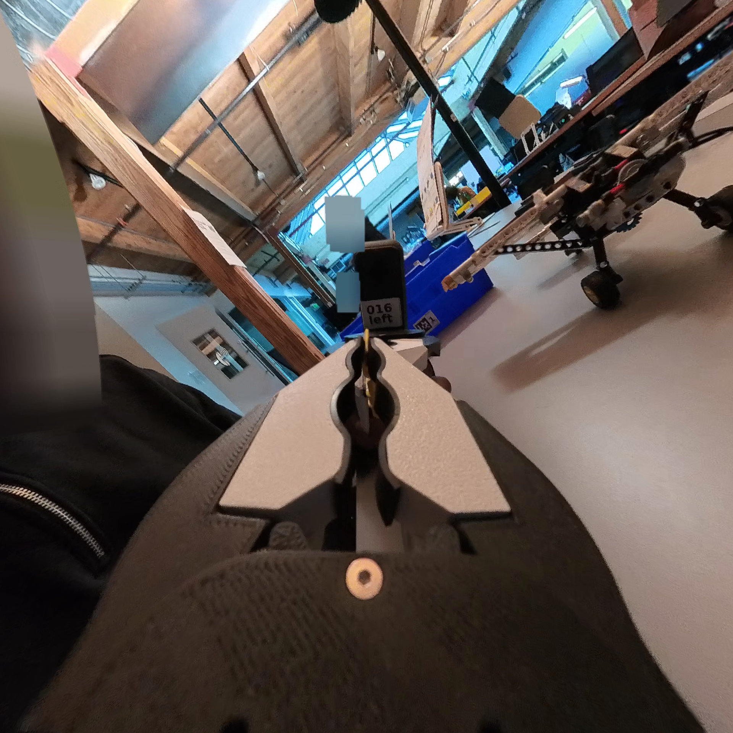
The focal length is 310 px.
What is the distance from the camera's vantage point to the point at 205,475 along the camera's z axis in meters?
0.071

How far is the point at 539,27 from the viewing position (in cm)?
497.2

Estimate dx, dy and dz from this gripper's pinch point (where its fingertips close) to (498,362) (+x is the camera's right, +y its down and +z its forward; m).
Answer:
(0.134, 0.010, 0.162)

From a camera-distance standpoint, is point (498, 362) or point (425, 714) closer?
point (425, 714)

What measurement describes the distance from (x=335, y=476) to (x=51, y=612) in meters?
0.249

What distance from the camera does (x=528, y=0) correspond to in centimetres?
492.2

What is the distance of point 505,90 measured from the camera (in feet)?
7.340

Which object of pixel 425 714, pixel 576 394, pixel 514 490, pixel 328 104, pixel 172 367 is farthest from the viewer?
pixel 328 104

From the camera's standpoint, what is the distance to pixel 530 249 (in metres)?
0.291

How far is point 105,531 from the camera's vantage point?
23.2 centimetres

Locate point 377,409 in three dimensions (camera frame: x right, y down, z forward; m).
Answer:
(0.004, 0.016, 0.112)

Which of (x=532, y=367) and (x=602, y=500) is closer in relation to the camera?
(x=602, y=500)

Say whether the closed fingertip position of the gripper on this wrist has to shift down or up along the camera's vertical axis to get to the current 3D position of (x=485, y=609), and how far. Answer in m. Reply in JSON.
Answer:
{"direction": "down", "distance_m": 0.051}

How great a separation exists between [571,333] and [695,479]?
0.165m

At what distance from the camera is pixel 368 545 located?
230mm

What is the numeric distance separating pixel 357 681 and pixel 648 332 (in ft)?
0.842

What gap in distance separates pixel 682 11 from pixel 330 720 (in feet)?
1.802

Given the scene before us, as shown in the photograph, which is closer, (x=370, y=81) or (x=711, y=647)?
(x=711, y=647)

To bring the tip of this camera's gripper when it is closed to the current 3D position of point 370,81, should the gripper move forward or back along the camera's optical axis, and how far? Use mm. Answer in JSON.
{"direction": "forward", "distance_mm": 4839}

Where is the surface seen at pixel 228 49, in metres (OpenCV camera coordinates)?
(-0.850, -1.956, 1.899)

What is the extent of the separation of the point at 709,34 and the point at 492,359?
7.215 feet

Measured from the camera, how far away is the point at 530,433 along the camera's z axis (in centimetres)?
20.5

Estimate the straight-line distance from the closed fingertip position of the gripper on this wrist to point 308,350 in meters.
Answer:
1.893

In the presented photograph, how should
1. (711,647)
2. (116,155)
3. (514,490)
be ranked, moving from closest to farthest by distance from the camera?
(514,490) → (711,647) → (116,155)

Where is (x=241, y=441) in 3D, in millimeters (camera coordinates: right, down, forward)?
(-32, 19, 79)

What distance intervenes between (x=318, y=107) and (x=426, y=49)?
204.4 centimetres

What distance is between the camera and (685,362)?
0.168 metres
